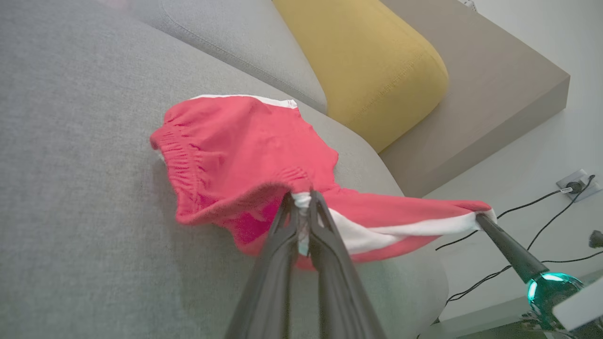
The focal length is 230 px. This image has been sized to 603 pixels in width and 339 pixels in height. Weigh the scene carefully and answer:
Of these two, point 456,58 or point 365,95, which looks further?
point 456,58

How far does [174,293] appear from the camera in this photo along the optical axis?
6.01 inches

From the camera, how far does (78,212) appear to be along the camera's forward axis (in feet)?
0.454

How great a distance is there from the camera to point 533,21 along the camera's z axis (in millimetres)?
922

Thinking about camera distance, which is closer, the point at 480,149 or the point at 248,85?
the point at 248,85

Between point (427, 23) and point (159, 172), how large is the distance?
3.998ft

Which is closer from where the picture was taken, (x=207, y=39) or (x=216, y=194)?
(x=216, y=194)

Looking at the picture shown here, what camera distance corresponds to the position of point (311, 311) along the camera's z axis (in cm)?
22.0

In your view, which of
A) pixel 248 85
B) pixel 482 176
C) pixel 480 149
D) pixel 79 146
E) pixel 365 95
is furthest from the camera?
pixel 482 176

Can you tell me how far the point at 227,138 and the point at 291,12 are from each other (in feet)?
4.074

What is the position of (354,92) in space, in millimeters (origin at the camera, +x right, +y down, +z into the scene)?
(176, -299, 781)

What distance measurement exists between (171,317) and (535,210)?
46.04 inches

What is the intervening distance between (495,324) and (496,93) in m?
0.741

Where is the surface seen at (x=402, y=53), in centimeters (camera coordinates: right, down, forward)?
(30.5, -38.6, 69.4)

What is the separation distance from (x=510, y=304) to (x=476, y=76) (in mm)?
822

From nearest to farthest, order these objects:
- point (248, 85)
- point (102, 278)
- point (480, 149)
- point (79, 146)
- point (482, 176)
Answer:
1. point (102, 278)
2. point (79, 146)
3. point (248, 85)
4. point (480, 149)
5. point (482, 176)

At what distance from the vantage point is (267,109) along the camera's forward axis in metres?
0.342

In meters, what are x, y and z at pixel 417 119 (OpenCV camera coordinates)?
(0.440, -0.232, 0.876)

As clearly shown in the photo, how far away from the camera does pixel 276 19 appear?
3.141ft

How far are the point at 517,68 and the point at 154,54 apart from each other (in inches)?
40.04

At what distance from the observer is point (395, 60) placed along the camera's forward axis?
0.701 meters

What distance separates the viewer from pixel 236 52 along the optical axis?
541 millimetres

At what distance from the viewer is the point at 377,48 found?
2.446 ft
